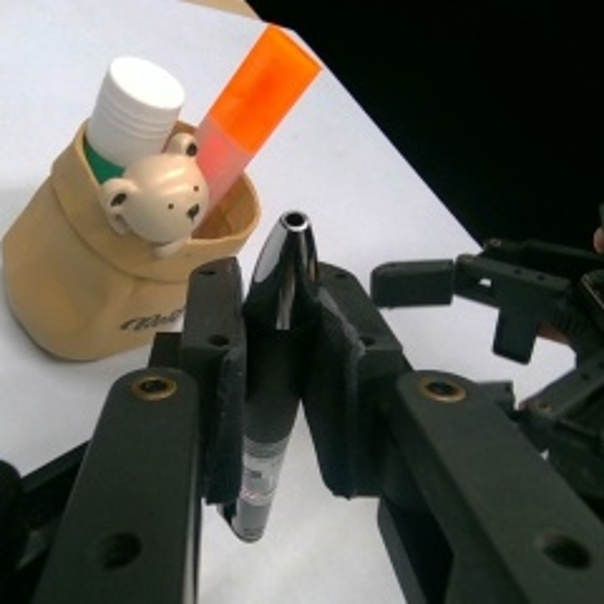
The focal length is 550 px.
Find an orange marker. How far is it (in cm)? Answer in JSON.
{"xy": [278, 69], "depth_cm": 19.2}
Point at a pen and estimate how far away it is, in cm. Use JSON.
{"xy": [280, 305], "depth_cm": 9.2}
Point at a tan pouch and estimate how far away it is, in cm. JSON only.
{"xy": [96, 293], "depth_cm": 19.3}
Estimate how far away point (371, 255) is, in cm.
40.4
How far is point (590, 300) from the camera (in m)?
0.225
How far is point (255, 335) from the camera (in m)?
0.096
